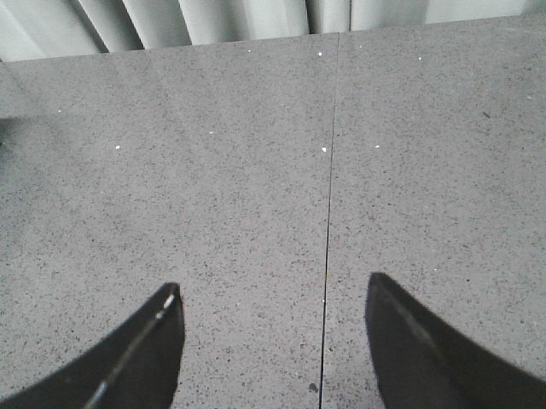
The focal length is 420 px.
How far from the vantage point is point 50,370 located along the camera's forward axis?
1.230ft

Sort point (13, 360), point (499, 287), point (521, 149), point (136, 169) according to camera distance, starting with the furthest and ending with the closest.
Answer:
point (136, 169) > point (521, 149) > point (13, 360) > point (499, 287)

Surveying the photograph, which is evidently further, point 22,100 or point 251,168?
point 22,100

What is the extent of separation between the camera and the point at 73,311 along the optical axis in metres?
0.407

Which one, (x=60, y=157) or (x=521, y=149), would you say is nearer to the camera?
(x=521, y=149)

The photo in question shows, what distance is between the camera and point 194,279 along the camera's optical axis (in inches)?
15.96

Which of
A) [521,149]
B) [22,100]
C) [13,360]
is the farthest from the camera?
[22,100]

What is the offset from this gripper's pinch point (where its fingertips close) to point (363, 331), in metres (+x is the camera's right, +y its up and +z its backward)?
(0.074, -0.080, -0.231)

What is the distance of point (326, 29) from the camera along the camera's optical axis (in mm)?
621

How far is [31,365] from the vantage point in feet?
1.250

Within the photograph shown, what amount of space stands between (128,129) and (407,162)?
358 millimetres

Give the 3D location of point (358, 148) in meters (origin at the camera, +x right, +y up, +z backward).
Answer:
(0.099, 0.052, -0.470)

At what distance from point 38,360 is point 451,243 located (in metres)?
0.387

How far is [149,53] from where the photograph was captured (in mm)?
669

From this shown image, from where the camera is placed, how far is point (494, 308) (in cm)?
33.9

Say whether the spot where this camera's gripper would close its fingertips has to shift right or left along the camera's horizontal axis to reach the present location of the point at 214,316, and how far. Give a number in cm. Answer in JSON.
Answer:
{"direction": "left", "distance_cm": 5.3}

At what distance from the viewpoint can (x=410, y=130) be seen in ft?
1.549

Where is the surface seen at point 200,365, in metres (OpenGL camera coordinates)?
(-0.058, -0.143, -0.354)

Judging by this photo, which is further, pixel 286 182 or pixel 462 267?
pixel 286 182

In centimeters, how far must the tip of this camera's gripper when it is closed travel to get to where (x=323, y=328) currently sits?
25.6

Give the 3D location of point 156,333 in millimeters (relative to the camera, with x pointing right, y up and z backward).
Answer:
(-24, -29, -88)

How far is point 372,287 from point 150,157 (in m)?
0.457

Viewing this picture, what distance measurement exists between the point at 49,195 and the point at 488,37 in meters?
0.585

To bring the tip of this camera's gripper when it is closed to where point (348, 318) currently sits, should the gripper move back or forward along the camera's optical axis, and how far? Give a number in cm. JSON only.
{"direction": "forward", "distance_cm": 23.9}

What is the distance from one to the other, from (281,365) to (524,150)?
0.320 metres

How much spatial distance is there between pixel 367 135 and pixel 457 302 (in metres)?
0.209

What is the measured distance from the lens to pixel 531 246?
366 mm
